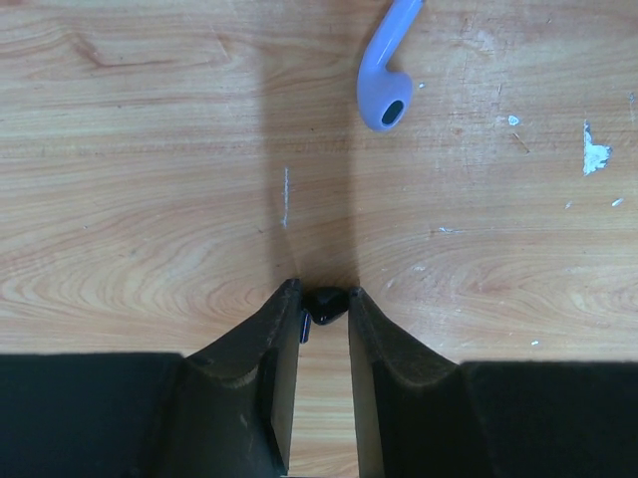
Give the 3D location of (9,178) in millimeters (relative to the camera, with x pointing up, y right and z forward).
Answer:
(21, -103, 126)

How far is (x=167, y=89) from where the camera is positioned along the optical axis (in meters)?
0.107

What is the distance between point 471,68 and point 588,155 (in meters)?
0.046

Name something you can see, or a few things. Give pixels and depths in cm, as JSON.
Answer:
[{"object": "black earbud", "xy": [325, 304], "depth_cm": 14.7}, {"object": "lilac earbud", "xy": [384, 75], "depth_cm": 9.6}]

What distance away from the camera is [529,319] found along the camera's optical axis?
0.156 meters

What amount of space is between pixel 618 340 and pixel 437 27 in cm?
15.0

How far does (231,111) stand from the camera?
0.110 meters

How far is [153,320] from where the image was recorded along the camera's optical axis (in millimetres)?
166

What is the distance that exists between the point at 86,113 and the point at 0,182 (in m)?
0.045

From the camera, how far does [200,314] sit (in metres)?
0.162

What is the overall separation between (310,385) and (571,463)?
172 millimetres

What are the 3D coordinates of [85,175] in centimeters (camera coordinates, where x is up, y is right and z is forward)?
(2.2, -7.7, 12.4)

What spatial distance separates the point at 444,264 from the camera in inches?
5.54

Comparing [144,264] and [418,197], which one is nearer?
[418,197]

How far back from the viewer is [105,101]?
0.110 metres

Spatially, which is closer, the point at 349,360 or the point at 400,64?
the point at 400,64

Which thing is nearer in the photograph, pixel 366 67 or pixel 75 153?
pixel 366 67

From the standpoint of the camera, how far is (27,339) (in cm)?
17.7
